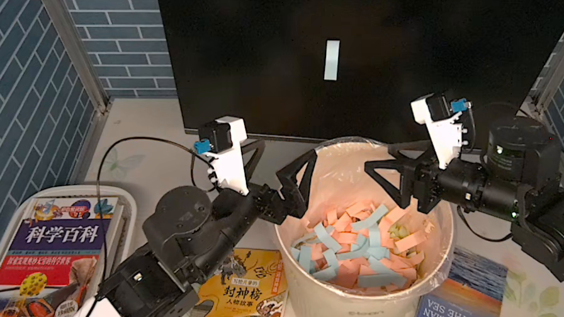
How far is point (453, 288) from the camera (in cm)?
89.2
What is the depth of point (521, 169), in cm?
49.4
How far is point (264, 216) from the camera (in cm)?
58.7
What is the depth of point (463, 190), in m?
0.560
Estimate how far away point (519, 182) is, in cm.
50.4
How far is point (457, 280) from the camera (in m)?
0.907
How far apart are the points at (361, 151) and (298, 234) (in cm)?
20.5
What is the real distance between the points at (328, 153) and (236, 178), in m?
0.234
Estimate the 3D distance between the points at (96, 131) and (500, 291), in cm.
103.2
